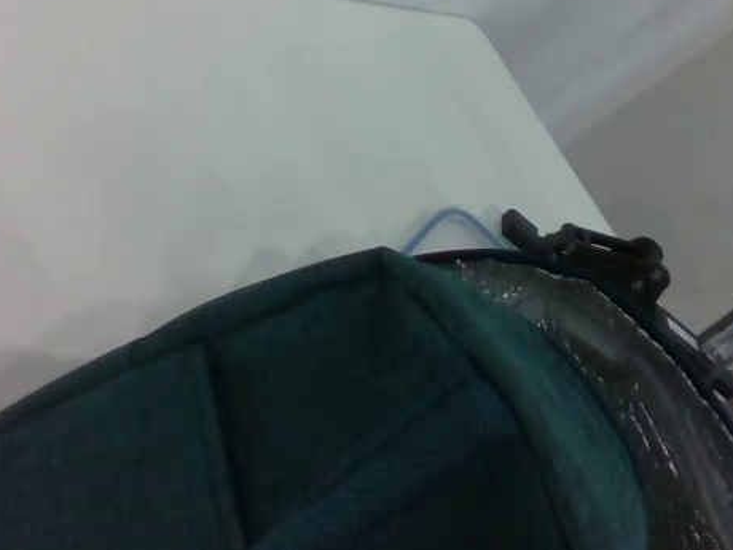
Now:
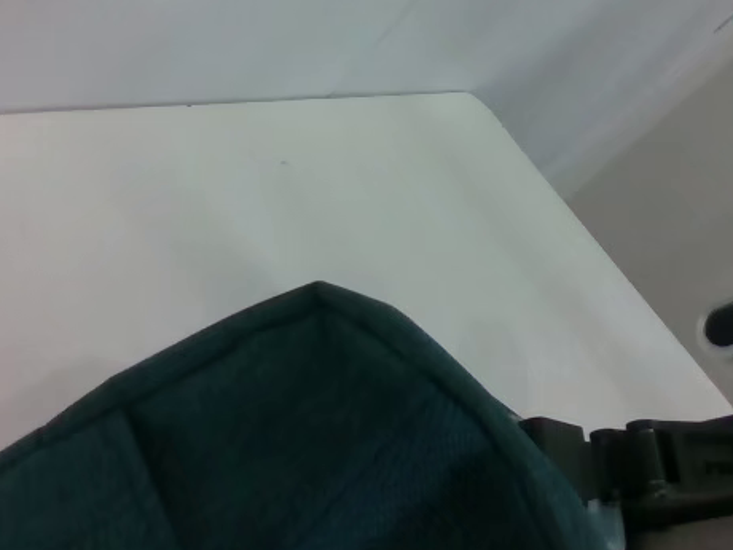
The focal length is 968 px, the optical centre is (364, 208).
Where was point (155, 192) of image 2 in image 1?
[174, 51]
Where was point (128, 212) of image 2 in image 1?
[148, 64]
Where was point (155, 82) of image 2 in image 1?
out of view
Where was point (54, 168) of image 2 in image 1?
[85, 12]
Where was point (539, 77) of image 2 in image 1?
[539, 15]
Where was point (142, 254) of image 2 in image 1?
[159, 103]
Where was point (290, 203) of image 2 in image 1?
[296, 85]
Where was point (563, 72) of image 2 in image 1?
[562, 14]
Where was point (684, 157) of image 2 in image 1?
[668, 124]
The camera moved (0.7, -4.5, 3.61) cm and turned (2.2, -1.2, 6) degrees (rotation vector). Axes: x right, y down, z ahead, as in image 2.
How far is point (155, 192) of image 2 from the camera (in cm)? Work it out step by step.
Same point in image 1: (174, 51)
Lens distortion: small
With the camera's turn undone = (174, 51) rotated by (-2.2, 1.2, -6) degrees = (183, 109)
Shift in y = 109 - 192 = -83 px
Pixels from centre = 109 - 208 = -99 px
Depth = (focal length * move down - pixels from centre * move ahead) / shift = (968 * (-4.5) - (-99) * 3.61) / (-83) = (-4356 - (-357.39)) / (-83) = -3998.61 / (-83) = 48.2 cm
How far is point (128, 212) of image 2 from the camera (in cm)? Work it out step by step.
Same point in image 1: (148, 64)
Lens distortion: small
With the camera's turn undone = (148, 64) rotated by (-2.2, 1.2, -6) degrees = (158, 124)
Shift in y = 124 - 212 = -88 px
Pixels from centre = 124 - 208 = -84 px
Depth = (focal length * move down - pixels from centre * move ahead) / shift = (968 * (-4.5) - (-84) * 3.61) / (-88) = (-4356 - (-303.24)) / (-88) = -4052.76 / (-88) = 46.1 cm
